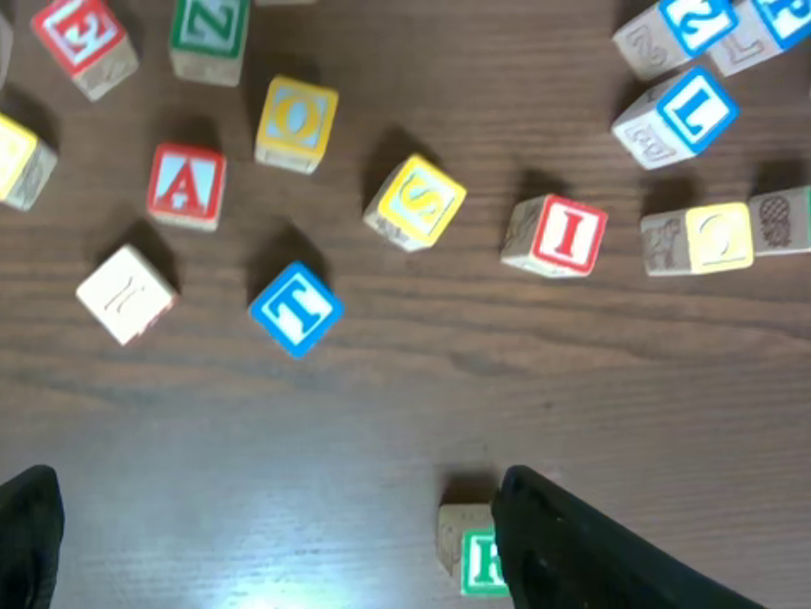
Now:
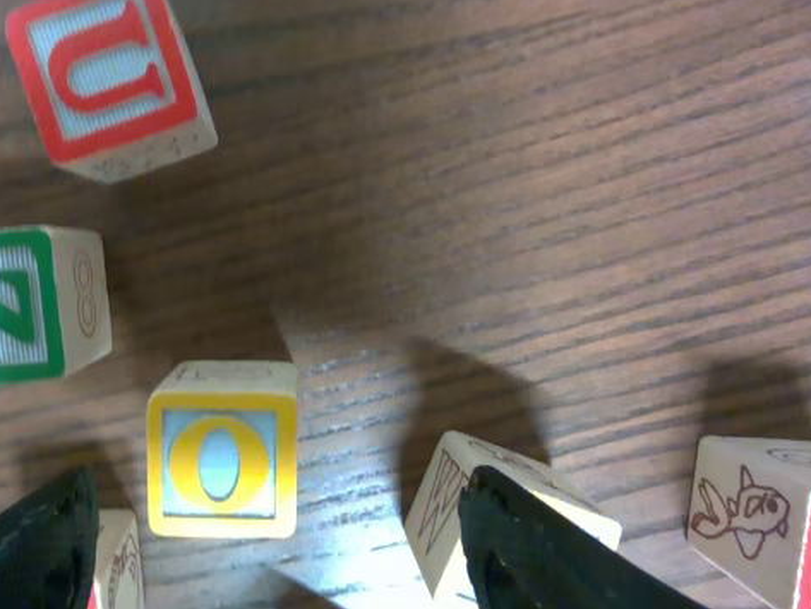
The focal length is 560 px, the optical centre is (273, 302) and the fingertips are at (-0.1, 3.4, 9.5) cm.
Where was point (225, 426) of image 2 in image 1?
[303, 101]
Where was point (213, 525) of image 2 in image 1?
[286, 146]
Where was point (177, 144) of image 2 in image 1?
out of view
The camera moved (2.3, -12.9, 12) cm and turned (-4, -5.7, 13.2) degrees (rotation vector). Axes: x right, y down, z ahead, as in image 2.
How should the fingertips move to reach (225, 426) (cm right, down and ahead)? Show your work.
In image 1: (303, 101)
Lens distortion: small
With the camera's turn undone = (303, 101) rotated by (4, 5.7, -13.2) degrees = (307, 46)
Parallax in y = 46 - 426 = -380 px
Pixels from centre = 46 - 302 = -256 px
Depth = (focal length * move down - pixels from centre * move ahead) / parallax = (560 * (-12.9) - (-256) * 12) / (-380) = (-7224 - (-3072)) / (-380) = -4152 / (-380) = 10.9 cm
Right of the camera = (x - centre x) * depth / focal length = (225 - 273) * 10.9 / 560 = -0.9 cm
Down from the camera = (y - centre y) * depth / focal length = (426 - 302) * 10.9 / 560 = 2.4 cm
Offset = (right, down, depth) - fingertips = (-0.9, 2.4, 10.9) - (-0.1, 3.4, 9.5) = (-0.8, -1.0, 1.4) cm
Between the fingers? no
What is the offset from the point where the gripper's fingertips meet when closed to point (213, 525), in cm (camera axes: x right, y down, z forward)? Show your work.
In image 1: (286, 146)
Lens distortion: small
With the camera's turn undone = (286, 146) rotated by (4, 5.7, -13.2) degrees = (301, 97)
Parallax in y = 97 - 525 = -428 px
Pixels from centre = 97 - 302 = -205 px
Depth = (focal length * move down - pixels from centre * move ahead) / parallax = (560 * (-12.9) - (-205) * 12) / (-428) = (-7224 - (-2460)) / (-428) = -4764 / (-428) = 11.1 cm
Right of the camera = (x - centre x) * depth / focal length = (213 - 273) * 11.1 / 560 = -1.2 cm
Down from the camera = (y - centre y) * depth / focal length = (525 - 302) * 11.1 / 560 = 4.4 cm
Offset = (right, down, depth) - fingertips = (-1.2, 4.4, 11.1) - (-0.1, 3.4, 9.5) = (-1.1, 1.0, 1.6) cm
Between the fingers? maybe
